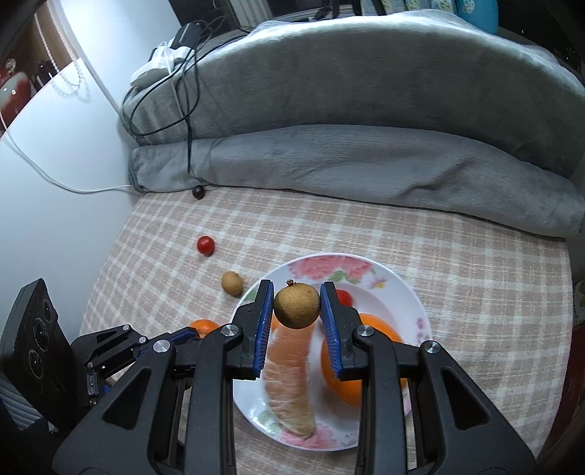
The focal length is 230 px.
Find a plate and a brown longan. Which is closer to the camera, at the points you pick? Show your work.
Plate: at (406, 289), depth ≈ 16.7 cm
Brown longan: at (296, 307), depth ≈ 11.7 cm
Depths: 11.7 < 16.7
Closer: brown longan
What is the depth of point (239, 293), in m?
0.244
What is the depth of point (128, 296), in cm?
28.9
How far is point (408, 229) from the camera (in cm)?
22.9
